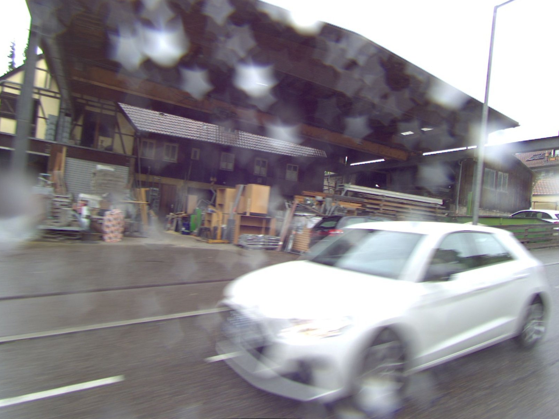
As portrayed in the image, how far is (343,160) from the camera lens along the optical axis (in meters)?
31.1

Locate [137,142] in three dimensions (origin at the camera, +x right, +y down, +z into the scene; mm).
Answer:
(-9832, -4427, 23307)

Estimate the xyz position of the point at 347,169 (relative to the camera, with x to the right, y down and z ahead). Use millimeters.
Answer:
(5942, -3413, 30713)

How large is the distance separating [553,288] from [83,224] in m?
11.2

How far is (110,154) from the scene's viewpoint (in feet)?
65.2

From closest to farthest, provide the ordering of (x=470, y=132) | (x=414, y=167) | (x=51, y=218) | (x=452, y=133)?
1. (x=51, y=218)
2. (x=470, y=132)
3. (x=452, y=133)
4. (x=414, y=167)

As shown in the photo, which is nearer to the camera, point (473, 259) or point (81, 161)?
point (473, 259)

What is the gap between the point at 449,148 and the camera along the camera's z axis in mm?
21715

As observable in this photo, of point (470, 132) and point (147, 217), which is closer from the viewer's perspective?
point (147, 217)

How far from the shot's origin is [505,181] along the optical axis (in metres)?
23.9

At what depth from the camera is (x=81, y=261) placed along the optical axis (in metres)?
6.88

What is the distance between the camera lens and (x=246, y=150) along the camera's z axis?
2592 centimetres

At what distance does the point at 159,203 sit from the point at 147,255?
16.8 meters

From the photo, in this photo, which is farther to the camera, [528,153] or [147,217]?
[528,153]

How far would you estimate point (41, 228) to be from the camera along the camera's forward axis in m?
9.28

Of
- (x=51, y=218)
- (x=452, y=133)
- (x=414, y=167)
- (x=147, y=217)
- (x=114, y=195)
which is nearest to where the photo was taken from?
(x=51, y=218)

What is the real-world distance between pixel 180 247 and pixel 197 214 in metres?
7.40

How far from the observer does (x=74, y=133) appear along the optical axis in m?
19.4

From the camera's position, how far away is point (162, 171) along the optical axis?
78.6ft

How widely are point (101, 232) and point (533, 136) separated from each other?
19.9m

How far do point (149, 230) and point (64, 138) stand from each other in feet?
30.1

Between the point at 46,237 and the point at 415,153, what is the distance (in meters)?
21.8

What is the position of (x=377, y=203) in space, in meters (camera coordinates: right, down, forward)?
(4.38, -0.27, 15.79)
